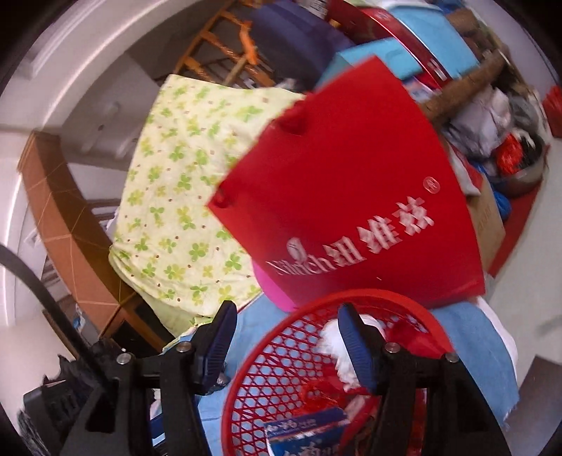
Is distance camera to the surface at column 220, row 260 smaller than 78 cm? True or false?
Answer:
False
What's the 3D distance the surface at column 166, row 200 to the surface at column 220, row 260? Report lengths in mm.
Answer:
470
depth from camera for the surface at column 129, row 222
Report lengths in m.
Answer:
1.08
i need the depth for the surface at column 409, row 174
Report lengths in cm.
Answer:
15
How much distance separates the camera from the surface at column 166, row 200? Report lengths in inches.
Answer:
42
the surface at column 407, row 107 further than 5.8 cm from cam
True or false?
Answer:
True
